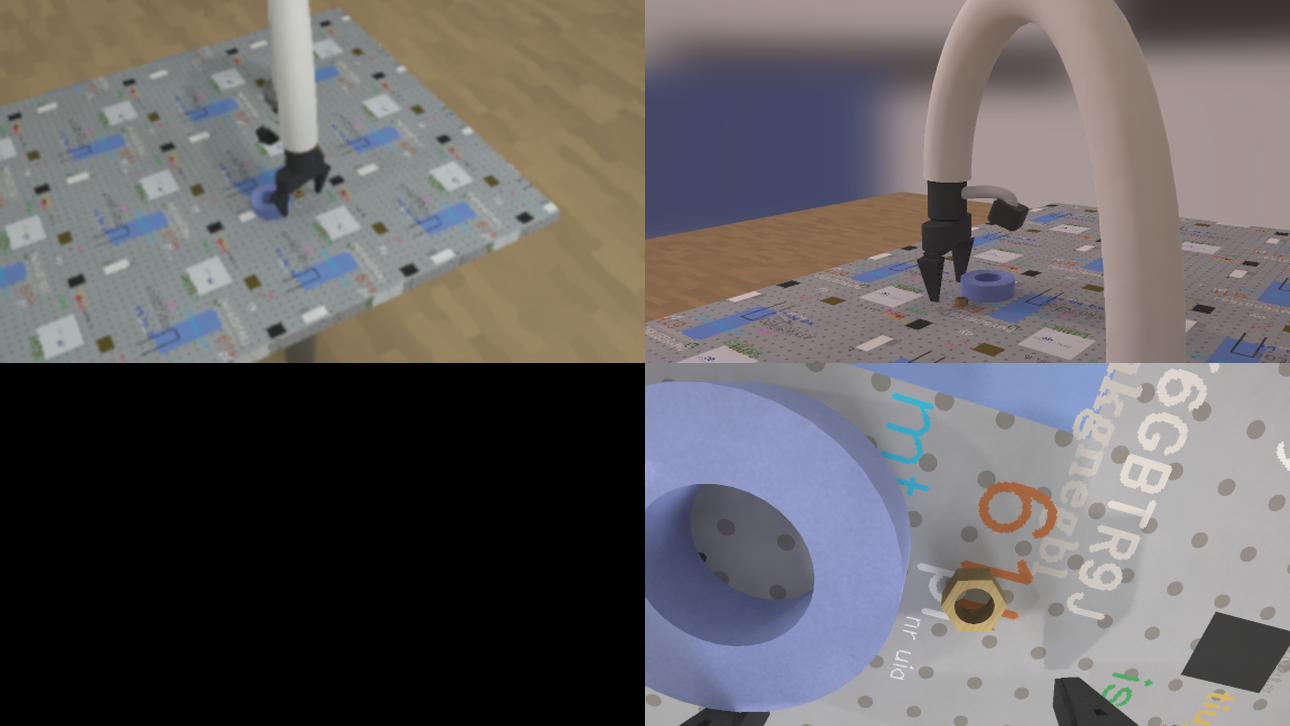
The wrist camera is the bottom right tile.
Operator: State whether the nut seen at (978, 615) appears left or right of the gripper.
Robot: Going by the photo, right.
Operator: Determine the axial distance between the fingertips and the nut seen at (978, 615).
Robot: Approx. 0.2 inches.
